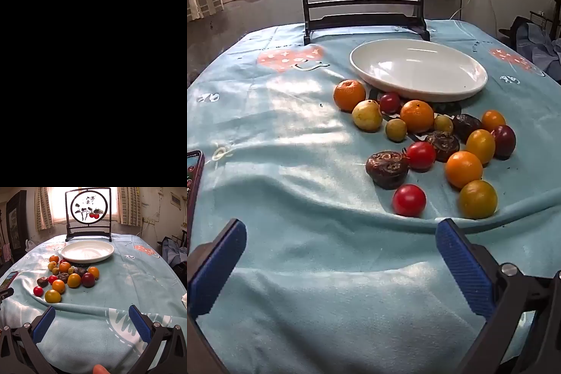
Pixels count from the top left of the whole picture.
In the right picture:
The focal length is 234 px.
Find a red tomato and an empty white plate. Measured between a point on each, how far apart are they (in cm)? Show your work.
Red tomato: at (408, 199), depth ≈ 19.1 cm
Empty white plate: at (415, 63), depth ≈ 43.7 cm
Offset in the image plane ≈ 24.2 cm
Depth offset = 43.7 − 19.1 = 24.6 cm
Distance = √(offset in the image plane² + depth offset²) = √(24.2² + 24.6²) = 34.5 cm
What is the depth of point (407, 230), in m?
0.19
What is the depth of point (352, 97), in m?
0.32
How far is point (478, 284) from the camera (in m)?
0.06
